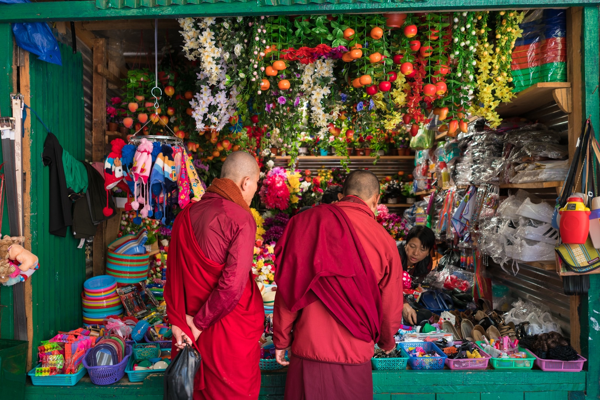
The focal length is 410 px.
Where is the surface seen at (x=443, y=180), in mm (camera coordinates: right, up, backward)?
(1743, 236, -4965)

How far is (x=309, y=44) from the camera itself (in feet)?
9.29

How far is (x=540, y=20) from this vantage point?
2.83 meters

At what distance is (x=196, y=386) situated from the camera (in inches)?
89.4

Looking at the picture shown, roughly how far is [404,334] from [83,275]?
2.75 m

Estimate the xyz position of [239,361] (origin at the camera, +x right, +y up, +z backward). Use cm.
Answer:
(-34, -90, -228)

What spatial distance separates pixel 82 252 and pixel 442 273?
3.51 meters

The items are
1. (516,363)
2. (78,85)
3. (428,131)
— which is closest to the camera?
(516,363)

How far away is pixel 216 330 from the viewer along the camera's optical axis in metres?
2.28

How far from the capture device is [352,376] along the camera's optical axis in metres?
2.16

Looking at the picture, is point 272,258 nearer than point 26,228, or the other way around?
point 26,228

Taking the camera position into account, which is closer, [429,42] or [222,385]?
[222,385]

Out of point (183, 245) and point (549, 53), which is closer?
point (183, 245)

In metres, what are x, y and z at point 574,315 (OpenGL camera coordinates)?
(1.85, -0.78, -2.76)

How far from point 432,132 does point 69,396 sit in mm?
4784

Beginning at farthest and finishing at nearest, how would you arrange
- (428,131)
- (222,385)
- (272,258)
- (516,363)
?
1. (428,131)
2. (272,258)
3. (516,363)
4. (222,385)

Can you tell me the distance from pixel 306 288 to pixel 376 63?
62.2 inches

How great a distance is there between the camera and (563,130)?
322 centimetres

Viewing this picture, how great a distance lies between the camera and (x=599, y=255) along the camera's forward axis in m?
2.45

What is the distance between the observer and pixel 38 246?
2877mm

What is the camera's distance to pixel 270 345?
9.49 feet

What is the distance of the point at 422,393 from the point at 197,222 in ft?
6.02

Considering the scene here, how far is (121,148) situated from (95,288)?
1.22m
